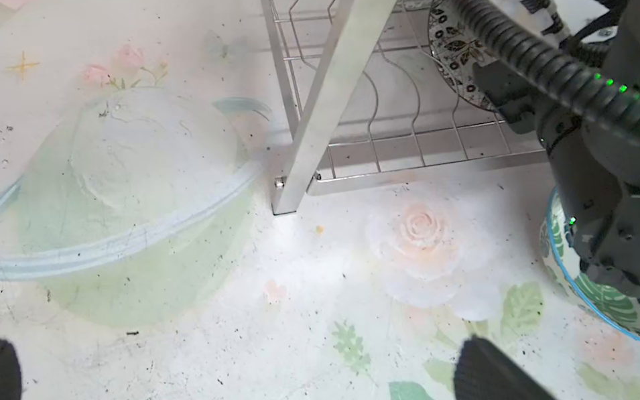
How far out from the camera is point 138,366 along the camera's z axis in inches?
13.05

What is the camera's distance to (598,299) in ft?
1.340

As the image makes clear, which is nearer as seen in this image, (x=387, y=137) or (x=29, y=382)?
(x=29, y=382)

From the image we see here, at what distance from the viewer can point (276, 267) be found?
0.375m

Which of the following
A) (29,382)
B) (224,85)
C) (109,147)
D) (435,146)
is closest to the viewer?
(29,382)

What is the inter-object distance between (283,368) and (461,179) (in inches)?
8.61

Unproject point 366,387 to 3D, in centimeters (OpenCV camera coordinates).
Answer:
(2.9, 12.2, 36.5)

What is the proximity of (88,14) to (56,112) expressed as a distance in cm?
10.8

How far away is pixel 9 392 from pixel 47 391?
0.897ft

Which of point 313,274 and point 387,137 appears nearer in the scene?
point 313,274

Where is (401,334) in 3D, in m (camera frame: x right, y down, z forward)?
(0.056, 0.091, 0.382)

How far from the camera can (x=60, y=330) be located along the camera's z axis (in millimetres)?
324

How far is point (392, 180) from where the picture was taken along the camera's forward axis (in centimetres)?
35.6

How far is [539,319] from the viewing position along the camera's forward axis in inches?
16.20

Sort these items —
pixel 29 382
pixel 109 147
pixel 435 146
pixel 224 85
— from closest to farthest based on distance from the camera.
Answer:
pixel 29 382
pixel 109 147
pixel 224 85
pixel 435 146

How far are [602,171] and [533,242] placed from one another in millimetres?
216

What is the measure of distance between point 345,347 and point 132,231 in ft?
0.606

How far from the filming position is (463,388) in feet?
0.373

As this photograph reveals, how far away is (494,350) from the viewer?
0.103m

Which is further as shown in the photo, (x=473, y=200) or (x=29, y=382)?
(x=473, y=200)

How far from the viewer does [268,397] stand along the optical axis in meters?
0.347

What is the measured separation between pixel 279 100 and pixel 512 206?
0.733 feet

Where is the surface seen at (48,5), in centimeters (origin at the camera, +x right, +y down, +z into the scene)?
(-27.6, -18.3, 39.7)
